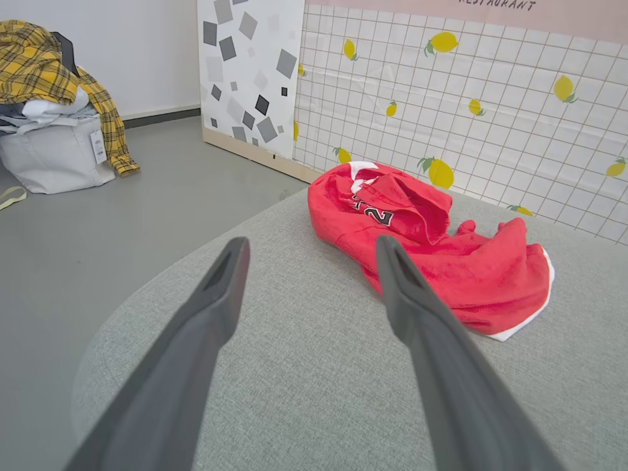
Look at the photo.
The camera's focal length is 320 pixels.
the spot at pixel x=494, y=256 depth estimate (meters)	0.30
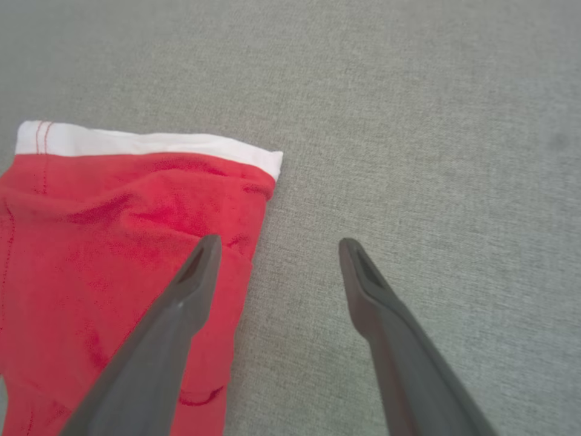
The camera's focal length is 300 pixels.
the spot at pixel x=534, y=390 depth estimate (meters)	0.13
